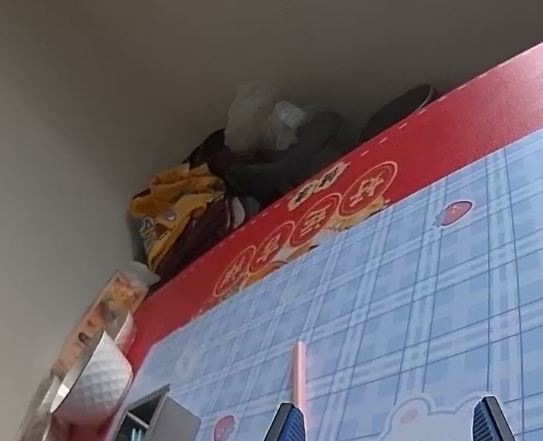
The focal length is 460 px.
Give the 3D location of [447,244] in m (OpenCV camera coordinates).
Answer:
(0.108, 0.013, 0.271)

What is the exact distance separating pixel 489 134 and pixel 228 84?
45.45 inches

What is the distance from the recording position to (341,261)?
0.368 meters

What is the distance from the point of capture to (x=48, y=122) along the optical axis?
118.6 cm

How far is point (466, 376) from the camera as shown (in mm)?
181

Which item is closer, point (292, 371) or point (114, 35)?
point (292, 371)

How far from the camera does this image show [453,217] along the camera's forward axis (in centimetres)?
28.9

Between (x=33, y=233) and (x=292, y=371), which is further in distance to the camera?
(x=33, y=233)

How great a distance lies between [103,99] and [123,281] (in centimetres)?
66.5

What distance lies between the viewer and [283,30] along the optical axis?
124.3 cm

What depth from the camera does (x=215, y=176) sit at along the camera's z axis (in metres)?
1.165

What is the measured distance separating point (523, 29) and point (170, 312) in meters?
1.036

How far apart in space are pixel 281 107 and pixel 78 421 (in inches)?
33.63

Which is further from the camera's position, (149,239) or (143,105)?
(143,105)

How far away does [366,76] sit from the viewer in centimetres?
122.8

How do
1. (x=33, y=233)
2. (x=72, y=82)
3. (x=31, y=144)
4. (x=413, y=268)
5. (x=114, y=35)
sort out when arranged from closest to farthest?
(x=413, y=268)
(x=33, y=233)
(x=31, y=144)
(x=72, y=82)
(x=114, y=35)

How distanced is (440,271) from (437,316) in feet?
0.120

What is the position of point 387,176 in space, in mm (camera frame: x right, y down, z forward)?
(110, -44, 436)

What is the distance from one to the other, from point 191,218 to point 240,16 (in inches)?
25.14

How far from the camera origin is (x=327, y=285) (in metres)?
0.356

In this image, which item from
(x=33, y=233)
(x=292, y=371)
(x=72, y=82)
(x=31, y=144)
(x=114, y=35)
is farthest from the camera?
(x=114, y=35)

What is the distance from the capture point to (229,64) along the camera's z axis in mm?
1364

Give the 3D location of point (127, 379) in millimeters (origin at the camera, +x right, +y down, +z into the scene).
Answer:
(-211, 210, 604)
